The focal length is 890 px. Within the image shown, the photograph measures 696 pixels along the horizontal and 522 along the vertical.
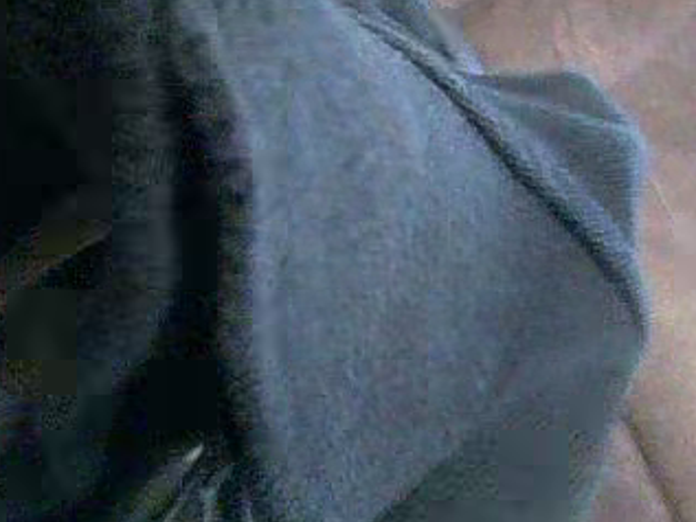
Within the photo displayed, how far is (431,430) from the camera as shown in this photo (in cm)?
7.4

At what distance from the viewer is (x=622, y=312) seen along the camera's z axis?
9.2 centimetres

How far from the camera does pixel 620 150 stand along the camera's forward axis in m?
0.100

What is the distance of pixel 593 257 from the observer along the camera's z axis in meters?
0.089

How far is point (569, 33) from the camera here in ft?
2.696

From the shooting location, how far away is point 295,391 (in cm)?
6.0

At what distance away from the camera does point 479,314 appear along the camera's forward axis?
0.079 meters

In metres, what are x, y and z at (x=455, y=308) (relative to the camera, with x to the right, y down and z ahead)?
(0.009, 0.004, 0.075)

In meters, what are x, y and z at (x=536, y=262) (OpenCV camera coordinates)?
(0.018, 0.000, 0.085)

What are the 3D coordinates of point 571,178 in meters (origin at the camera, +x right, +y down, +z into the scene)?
(0.023, -0.008, 0.089)

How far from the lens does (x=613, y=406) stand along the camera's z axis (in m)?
0.095

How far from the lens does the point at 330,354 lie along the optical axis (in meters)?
0.062
